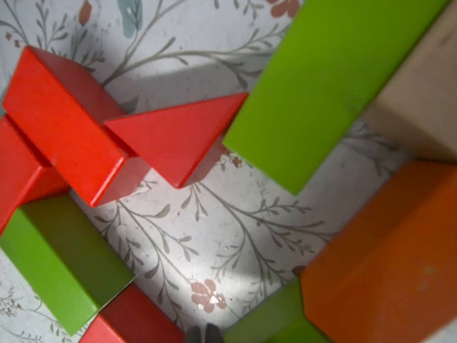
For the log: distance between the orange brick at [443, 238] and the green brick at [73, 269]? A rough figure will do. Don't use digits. fourteen centimetres
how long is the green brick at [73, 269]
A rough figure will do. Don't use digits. six centimetres
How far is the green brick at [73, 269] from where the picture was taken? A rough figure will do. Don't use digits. twelve centimetres
